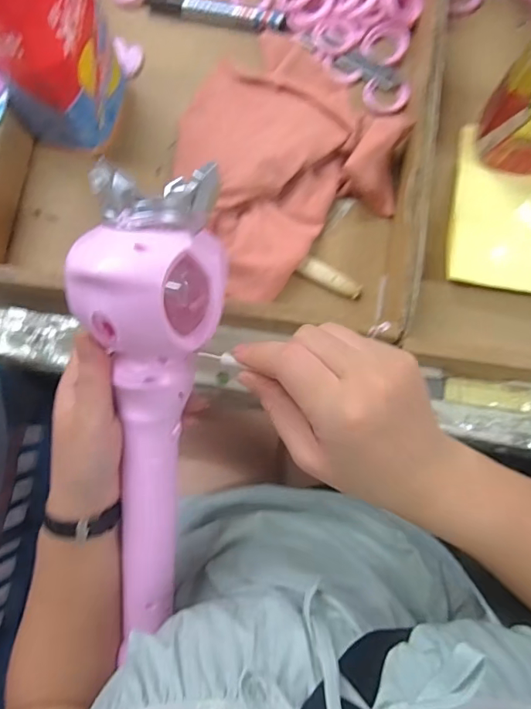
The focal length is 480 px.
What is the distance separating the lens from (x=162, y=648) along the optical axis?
275 millimetres

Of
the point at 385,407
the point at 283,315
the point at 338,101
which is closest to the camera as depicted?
the point at 385,407

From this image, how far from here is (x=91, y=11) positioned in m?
0.337

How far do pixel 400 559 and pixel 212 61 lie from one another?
18.20 inches

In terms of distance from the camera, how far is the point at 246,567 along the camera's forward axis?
38.8cm

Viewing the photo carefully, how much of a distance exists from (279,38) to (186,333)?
325 millimetres

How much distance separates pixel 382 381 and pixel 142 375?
5.12 inches

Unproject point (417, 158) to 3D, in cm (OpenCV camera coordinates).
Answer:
(11.3, -14.9, 38.2)

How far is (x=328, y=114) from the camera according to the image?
401 mm

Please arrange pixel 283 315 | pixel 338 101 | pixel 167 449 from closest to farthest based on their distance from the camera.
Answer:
pixel 167 449 → pixel 283 315 → pixel 338 101

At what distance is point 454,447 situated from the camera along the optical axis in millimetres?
269

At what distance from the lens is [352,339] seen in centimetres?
25.7

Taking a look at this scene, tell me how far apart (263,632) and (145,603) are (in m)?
0.097

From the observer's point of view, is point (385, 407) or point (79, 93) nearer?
point (385, 407)

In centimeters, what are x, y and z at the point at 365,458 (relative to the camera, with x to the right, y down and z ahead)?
(4.6, 5.0, 23.9)

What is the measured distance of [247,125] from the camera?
411 mm

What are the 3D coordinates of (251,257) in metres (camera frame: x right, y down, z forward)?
(-0.013, -0.077, 0.383)

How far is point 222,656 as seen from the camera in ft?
0.882

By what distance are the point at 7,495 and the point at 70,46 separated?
389 millimetres

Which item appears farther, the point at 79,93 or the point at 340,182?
the point at 340,182

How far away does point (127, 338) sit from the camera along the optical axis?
0.804 feet

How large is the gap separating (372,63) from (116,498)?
1.410ft

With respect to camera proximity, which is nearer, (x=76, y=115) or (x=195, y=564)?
(x=76, y=115)
